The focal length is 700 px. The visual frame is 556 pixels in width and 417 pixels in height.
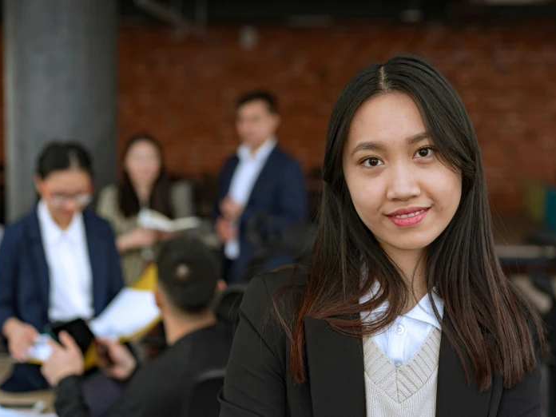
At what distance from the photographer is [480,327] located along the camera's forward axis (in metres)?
1.05

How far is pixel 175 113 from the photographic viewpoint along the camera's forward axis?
10.4m

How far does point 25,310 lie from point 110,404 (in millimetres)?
555

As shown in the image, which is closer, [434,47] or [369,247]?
[369,247]

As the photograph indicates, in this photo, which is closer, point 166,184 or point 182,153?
point 166,184

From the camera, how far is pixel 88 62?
12.4ft

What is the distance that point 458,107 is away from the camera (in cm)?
99

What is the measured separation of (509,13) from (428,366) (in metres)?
9.39

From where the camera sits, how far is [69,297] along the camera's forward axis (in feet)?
8.28

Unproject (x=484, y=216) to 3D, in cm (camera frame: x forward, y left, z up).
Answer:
(110, -32, -1)

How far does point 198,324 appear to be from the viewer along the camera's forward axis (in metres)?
1.92

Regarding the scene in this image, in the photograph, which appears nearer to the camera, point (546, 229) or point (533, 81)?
point (546, 229)

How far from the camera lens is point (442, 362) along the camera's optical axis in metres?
1.01

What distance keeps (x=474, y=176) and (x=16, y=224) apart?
1873 millimetres

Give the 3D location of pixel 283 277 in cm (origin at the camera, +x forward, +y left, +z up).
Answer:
(104, -1, -10)

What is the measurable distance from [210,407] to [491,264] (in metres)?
0.84

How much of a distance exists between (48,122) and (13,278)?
149 centimetres

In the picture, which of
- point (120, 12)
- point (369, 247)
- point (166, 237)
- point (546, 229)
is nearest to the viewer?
point (369, 247)

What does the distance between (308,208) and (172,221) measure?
4.96 meters

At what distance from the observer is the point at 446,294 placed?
107cm

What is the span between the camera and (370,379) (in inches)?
39.8

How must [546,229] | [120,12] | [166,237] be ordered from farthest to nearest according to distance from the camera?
[120,12] > [546,229] > [166,237]

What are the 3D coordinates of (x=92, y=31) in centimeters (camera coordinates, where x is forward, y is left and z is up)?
(380, 101, 96)
